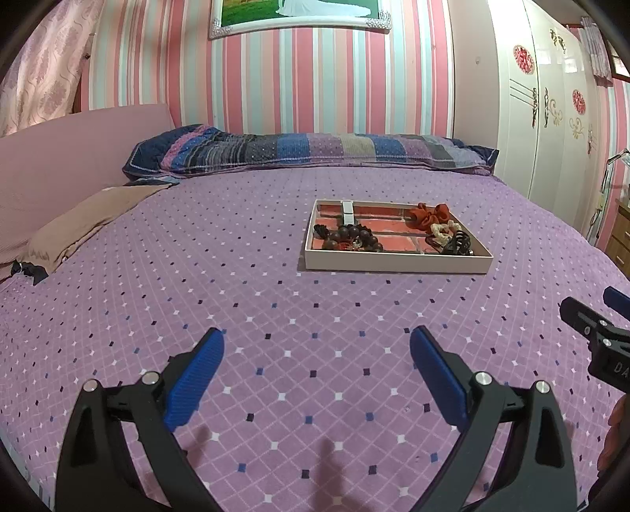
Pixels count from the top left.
Is the point at column 134, row 342 nearer the camera than the point at column 234, row 117 is?
yes
Given 0.3 m, is the point at column 218, row 238 nearer the camera than that?
no
Could you estimate how far the point at column 448, row 105 is from the camera? Round it.
about 1.44 m
